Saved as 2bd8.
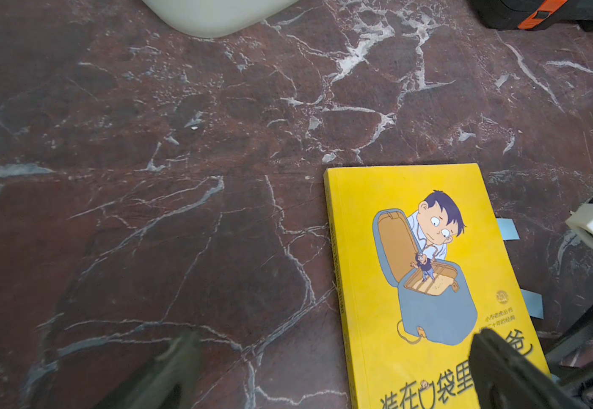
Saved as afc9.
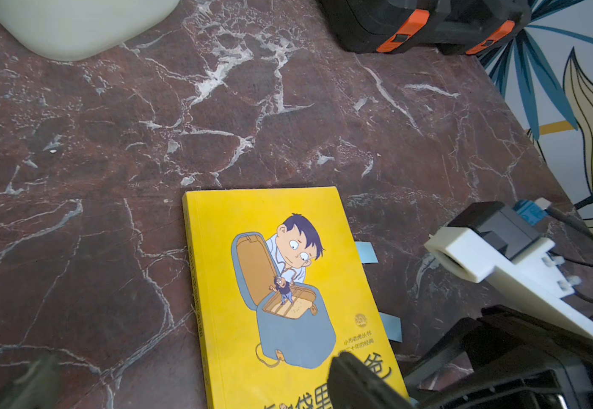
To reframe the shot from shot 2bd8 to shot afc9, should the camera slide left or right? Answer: right
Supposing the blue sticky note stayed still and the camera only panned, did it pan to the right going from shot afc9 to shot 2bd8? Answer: no
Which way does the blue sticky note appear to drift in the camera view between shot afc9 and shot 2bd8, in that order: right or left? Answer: right
